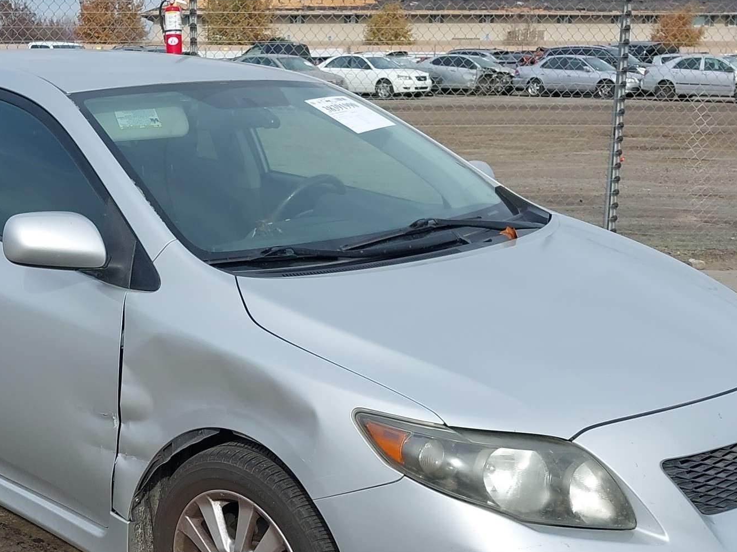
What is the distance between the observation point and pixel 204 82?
4.08m

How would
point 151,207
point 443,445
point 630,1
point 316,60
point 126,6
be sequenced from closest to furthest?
point 443,445 → point 151,207 → point 630,1 → point 126,6 → point 316,60

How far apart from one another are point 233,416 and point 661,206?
1166 centimetres

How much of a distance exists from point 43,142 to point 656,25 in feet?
33.2

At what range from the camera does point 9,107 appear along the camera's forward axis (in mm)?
3819

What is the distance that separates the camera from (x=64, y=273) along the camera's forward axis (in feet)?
11.2

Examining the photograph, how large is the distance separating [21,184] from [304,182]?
0.91 m

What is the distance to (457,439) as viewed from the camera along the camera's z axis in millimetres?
2667

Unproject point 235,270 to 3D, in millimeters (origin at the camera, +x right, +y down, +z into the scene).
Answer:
(-364, -16, 3215)

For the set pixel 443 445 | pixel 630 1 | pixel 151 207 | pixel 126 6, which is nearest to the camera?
pixel 443 445

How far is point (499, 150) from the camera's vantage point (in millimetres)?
21627

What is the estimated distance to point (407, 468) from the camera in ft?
8.75

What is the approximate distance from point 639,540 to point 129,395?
1404 millimetres

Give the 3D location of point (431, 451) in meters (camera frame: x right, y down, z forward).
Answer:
(0.14, 0.40, 2.67)

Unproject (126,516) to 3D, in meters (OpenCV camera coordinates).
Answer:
(-0.69, 0.69, 3.28)

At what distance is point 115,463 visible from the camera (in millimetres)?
3275

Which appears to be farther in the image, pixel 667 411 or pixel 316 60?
pixel 316 60

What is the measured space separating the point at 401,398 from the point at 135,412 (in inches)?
34.2

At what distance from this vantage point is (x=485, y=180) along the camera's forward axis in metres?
4.54

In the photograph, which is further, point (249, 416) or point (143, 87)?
point (143, 87)

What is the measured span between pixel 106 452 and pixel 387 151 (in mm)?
1606

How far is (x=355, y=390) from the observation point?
2771mm
